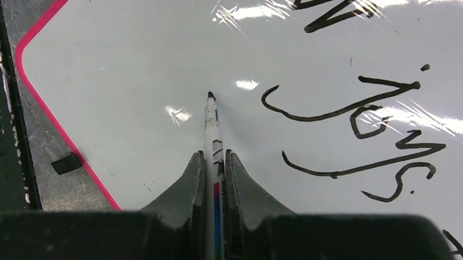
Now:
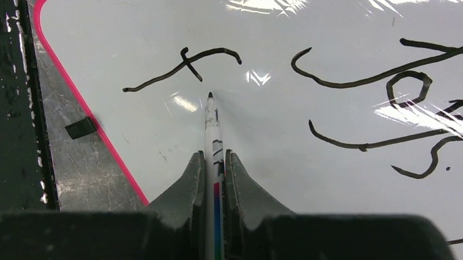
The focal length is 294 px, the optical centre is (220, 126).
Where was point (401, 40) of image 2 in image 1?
[359, 77]
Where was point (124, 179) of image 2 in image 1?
[112, 209]
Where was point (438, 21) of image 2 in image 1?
[390, 60]
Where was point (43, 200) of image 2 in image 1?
hidden
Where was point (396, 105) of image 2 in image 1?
[360, 136]
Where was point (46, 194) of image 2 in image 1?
hidden
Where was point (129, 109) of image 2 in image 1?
[112, 144]
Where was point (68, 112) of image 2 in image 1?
[54, 147]
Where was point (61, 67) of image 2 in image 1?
[45, 107]
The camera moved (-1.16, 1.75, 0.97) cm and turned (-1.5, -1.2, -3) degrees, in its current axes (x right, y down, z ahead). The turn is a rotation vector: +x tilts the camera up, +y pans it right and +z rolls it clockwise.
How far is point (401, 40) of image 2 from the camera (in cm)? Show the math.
Same point in image 1: (359, 77)
Lens distortion: small
With the camera's turn undone = (359, 77) rotated by (1.5, 1.2, 3) degrees = (370, 76)
Shift in y = 76 - 40 = 36 px
Pixels from centre = 76 - 126 = -50 px
Depth = (focal length * move down - pixels from centre * move ahead) / shift = (294 * 1.75 - (-50) * 0.97) / 36 = (514.5 - (-48.5)) / 36 = 563 / 36 = 15.6 cm
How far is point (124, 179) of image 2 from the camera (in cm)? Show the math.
Same point in image 1: (112, 209)
Lens distortion: small
With the camera's turn undone = (112, 209) rotated by (1.5, 1.2, 3) degrees = (116, 195)
Shift in y = 195 - 179 = 16 px
Pixels from centre = 195 - 126 = 69 px
Depth = (focal length * move down - pixels from centre * move ahead) / shift = (294 * 1.75 - 69 * 0.97) / 16 = (514.5 - 66.93) / 16 = 447.57 / 16 = 28.0 cm
